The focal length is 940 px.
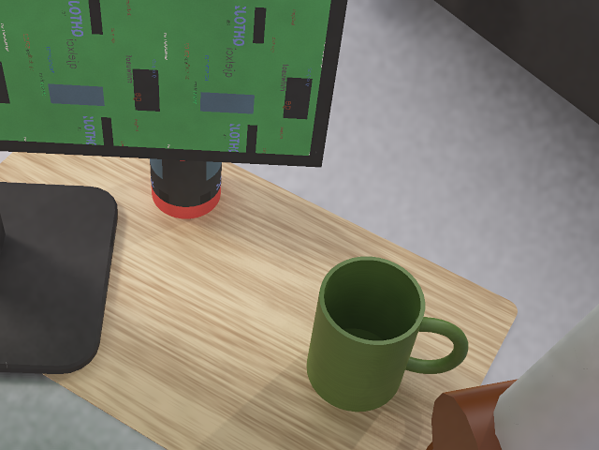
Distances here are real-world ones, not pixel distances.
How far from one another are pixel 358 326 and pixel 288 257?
0.277ft

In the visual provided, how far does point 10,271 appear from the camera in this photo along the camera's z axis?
695 millimetres

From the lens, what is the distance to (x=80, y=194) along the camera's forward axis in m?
0.747

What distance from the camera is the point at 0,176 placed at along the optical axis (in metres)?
0.764

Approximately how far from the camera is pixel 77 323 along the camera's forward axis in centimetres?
67.2

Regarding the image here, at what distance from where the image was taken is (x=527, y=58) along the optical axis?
3.332 feet

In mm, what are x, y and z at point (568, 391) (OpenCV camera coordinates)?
(120, 74, 422)

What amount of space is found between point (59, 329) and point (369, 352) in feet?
0.747

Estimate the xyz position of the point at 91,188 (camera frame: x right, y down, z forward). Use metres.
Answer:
(-0.168, -0.029, 0.752)

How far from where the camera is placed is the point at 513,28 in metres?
1.011

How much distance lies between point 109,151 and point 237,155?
82mm

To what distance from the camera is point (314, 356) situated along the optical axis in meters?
0.643

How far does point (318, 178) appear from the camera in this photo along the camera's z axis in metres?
0.795

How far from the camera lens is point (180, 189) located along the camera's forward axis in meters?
0.726

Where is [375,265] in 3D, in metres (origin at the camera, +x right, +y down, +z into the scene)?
(0.052, 0.028, 0.636)

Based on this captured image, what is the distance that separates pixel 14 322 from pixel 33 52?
223 mm
